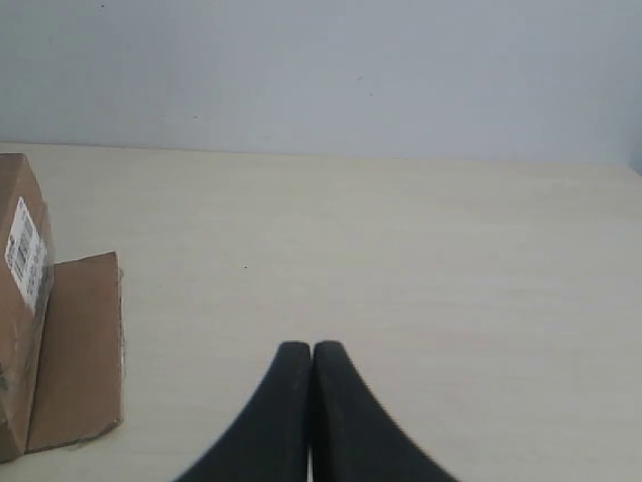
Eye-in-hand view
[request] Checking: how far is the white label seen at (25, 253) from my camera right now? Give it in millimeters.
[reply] 341
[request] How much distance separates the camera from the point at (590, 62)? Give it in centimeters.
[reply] 63.9
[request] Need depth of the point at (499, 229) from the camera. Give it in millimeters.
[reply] 562
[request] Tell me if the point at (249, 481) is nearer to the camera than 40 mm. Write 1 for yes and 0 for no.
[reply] 0
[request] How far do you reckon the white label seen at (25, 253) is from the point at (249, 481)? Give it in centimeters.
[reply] 32.4
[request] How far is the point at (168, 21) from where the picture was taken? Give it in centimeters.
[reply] 59.7
